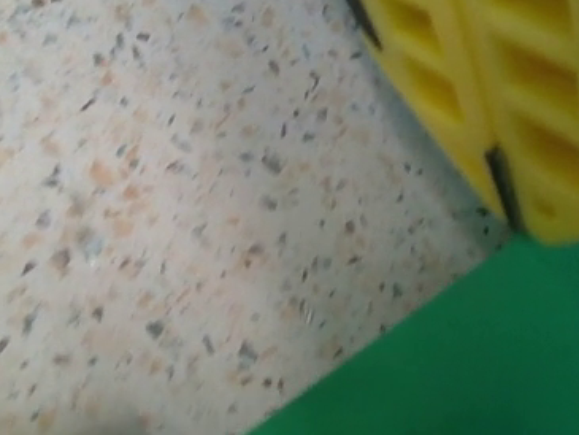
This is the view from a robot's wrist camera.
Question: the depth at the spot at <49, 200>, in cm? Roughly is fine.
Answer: Somewhere near 12 cm.

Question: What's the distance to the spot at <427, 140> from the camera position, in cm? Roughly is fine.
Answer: 14 cm.

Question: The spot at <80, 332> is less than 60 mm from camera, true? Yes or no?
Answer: No

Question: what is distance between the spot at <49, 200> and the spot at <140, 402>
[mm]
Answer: Close to 40 mm.

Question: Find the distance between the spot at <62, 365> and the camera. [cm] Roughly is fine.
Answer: Close to 11 cm.

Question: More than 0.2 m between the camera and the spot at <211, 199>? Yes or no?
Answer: No

